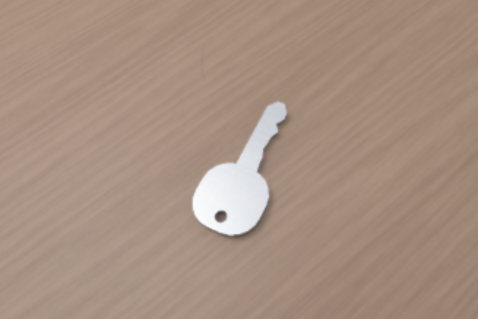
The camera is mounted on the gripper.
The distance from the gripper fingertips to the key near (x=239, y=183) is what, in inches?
2.4 inches

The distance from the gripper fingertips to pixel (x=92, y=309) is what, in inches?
2.7 inches

